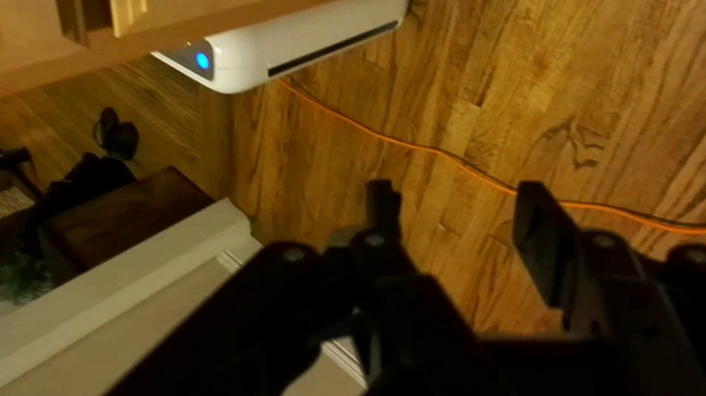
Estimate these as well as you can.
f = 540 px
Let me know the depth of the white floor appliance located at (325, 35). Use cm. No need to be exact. Around 83 centimetres
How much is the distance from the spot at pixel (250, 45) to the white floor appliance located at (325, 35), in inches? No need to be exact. Around 6 inches
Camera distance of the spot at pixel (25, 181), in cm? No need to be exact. Around 349 centimetres
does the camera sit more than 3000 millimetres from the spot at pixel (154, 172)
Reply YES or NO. NO
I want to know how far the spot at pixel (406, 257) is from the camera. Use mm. Around 121 millimetres
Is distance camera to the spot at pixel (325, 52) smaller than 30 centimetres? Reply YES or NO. NO
